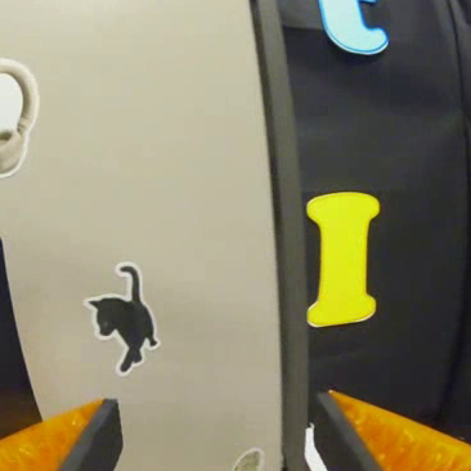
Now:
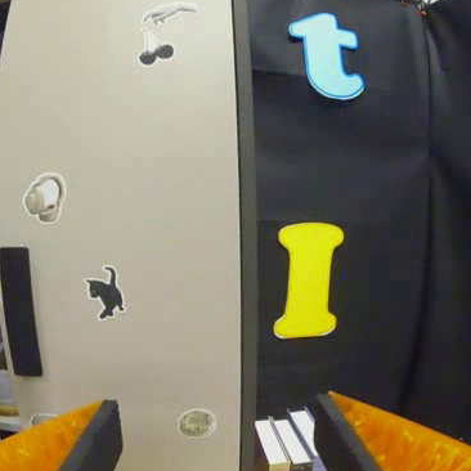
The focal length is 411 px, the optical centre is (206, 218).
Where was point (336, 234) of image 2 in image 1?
[371, 205]
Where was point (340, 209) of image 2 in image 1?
[373, 176]
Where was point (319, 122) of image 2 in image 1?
[343, 81]
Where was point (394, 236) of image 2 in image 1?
[433, 204]
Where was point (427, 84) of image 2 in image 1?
[453, 40]
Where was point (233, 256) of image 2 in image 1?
[266, 221]
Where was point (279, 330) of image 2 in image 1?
[313, 317]
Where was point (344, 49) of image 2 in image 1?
[362, 3]
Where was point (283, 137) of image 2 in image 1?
[305, 97]
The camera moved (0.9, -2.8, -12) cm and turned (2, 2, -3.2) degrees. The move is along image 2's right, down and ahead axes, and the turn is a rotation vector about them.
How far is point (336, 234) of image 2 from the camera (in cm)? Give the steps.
In image 1: (371, 205)
Lens distortion: too large to triangulate
Estimated depth ~ 98.0 cm
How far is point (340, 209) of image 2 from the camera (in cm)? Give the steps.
In image 1: (373, 176)
Lens distortion: too large to triangulate
Estimated depth ~ 98.0 cm
